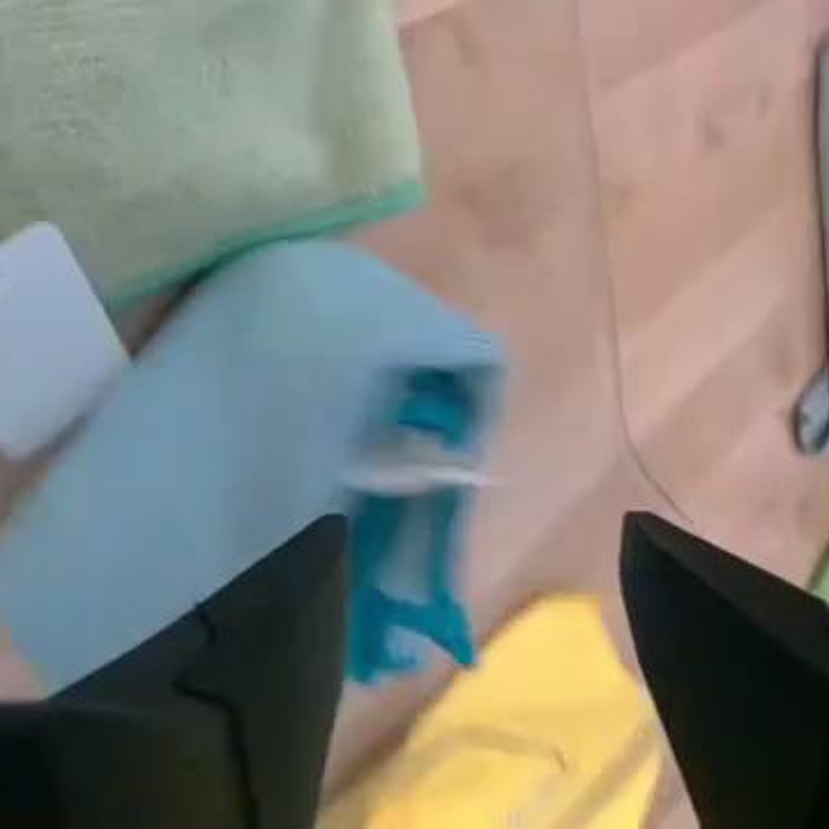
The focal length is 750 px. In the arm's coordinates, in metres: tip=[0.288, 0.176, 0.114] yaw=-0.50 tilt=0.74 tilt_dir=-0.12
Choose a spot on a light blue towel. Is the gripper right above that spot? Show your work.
Light blue towel: pixel (210, 461)
Where the gripper would land: (293, 494)
Error right in the image: about -0.011 m
Error up in the image: about 0.006 m
Image right, in the arm's axes = (cos(yaw), sin(yaw)) = (cos(-0.50), sin(-0.50)) = (0.878, -0.479)
Image up, in the arm's axes = (-sin(yaw), cos(yaw)) = (0.479, 0.878)
Move = error right * image right + error up * image up = -0.011 * (0.878, -0.479) + 0.006 * (0.479, 0.878) = (-0.007, 0.011) m
New position = tip + move = (0.288, 0.176) + (-0.007, 0.011) = (0.281, 0.187) m
Distance to move = sqrt((-0.007)^2 + 0.011^2) = 0.013 m
Lined up (within 0.02 m)? 0.013 < 0.02, so yes
